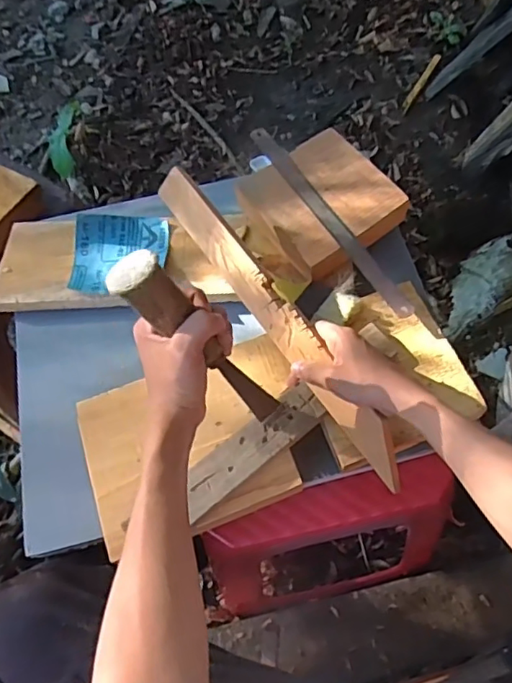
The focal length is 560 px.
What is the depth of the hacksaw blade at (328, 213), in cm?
63.3
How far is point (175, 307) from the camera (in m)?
0.444
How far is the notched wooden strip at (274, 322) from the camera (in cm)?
55.1
